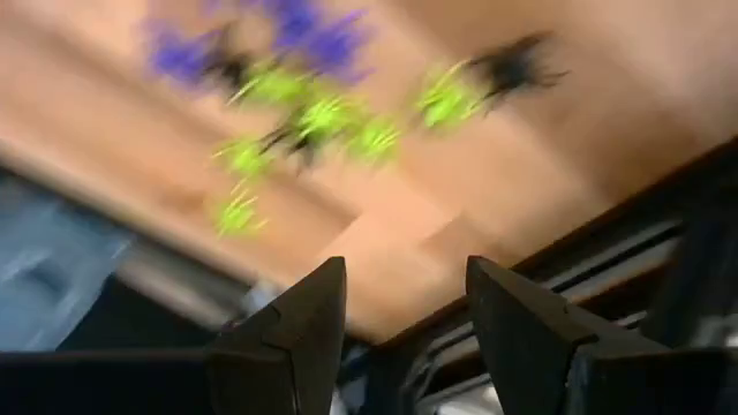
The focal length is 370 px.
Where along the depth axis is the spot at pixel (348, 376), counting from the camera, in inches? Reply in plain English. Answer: The camera is separated from the spot at pixel (348, 376) by 10.7 inches.
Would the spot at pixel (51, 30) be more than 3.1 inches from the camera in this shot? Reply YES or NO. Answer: YES
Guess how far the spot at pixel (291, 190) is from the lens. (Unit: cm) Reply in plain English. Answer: The distance between the lens and the spot at pixel (291, 190) is 19.2 centimetres.
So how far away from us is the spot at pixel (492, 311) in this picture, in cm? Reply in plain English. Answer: The camera is separated from the spot at pixel (492, 311) by 8.7 centimetres.
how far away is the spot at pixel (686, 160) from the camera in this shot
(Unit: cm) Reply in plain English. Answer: The camera sees the spot at pixel (686, 160) at a depth of 15.5 centimetres.
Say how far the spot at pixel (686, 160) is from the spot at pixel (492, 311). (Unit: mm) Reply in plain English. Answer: The vector from the spot at pixel (686, 160) to the spot at pixel (492, 311) has a length of 130 millimetres.
